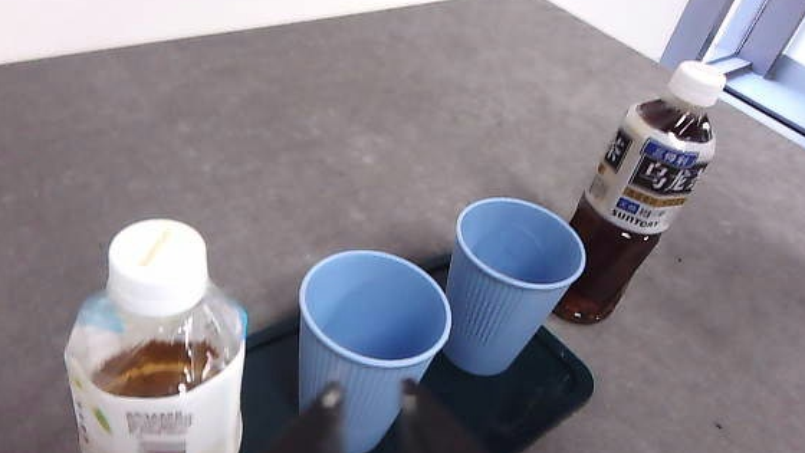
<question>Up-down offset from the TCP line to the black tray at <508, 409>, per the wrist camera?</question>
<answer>Down by 19.1 cm.</answer>
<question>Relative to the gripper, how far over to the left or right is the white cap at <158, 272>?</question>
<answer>Left by 6.9 cm.</answer>
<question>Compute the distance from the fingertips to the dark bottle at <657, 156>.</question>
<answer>35.0 cm.</answer>
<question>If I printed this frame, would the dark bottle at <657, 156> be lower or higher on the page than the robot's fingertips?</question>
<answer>Higher.</answer>
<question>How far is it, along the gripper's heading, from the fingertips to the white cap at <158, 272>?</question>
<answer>8.6 cm.</answer>
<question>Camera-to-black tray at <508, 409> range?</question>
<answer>44.6 cm.</answer>
